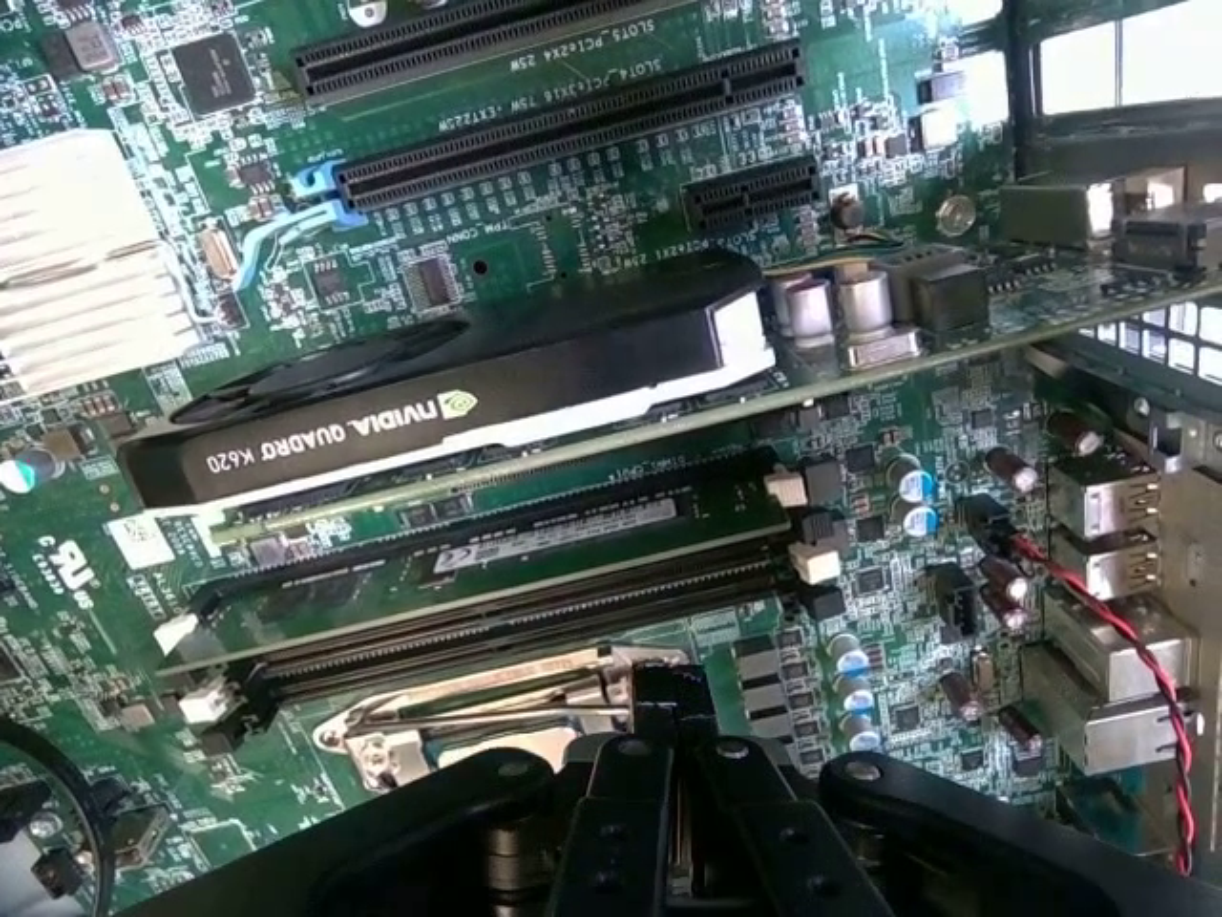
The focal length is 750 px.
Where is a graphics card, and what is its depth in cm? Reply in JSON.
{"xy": [579, 358], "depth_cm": 9.3}
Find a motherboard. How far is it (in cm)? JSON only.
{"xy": [256, 186], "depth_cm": 15.0}
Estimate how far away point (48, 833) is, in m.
0.21
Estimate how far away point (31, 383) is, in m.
0.15
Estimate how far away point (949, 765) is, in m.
0.21
